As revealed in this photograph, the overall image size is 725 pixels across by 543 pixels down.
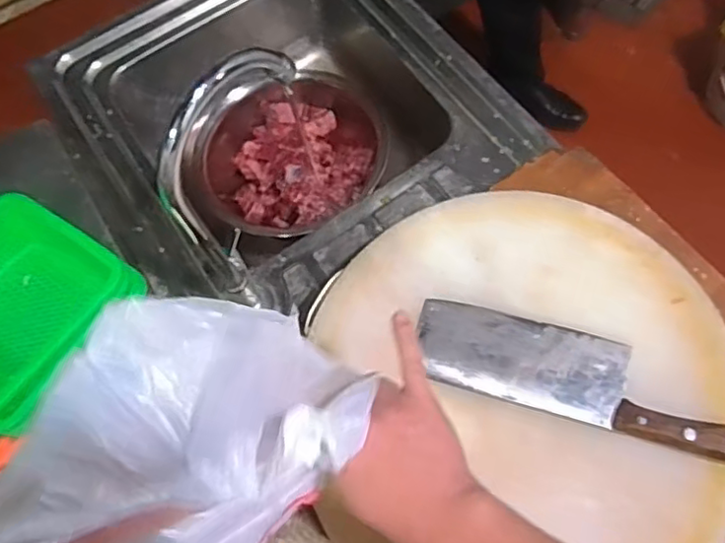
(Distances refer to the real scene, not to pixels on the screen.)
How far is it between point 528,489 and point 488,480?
36 millimetres

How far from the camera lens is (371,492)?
0.410 meters

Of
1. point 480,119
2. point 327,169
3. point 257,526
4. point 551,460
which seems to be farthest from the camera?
point 327,169

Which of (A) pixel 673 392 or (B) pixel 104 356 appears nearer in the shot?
(B) pixel 104 356

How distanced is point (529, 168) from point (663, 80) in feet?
3.979

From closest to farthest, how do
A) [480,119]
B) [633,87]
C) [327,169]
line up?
[480,119], [327,169], [633,87]

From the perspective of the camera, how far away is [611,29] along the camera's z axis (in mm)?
1712

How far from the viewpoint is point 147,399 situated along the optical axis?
0.387m

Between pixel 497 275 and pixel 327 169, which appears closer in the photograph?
pixel 497 275

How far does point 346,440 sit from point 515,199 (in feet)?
1.173

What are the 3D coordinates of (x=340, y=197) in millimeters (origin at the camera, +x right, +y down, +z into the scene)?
(-26, -100, 836)

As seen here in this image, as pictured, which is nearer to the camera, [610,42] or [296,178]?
[296,178]

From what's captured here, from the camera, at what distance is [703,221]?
5.429ft

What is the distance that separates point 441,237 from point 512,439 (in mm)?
210

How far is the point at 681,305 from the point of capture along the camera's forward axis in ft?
1.998

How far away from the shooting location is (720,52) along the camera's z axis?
5.326 ft

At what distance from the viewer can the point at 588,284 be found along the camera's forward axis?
63.2 centimetres

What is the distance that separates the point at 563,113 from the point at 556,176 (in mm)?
1062

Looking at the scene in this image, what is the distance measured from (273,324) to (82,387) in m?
0.127

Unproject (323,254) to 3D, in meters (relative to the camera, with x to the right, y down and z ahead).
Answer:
(-0.044, -0.022, 0.758)

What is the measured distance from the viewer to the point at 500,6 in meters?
1.588

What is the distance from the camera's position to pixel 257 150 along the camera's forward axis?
0.935 meters

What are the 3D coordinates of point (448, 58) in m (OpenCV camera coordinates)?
(0.120, -0.295, 0.835)
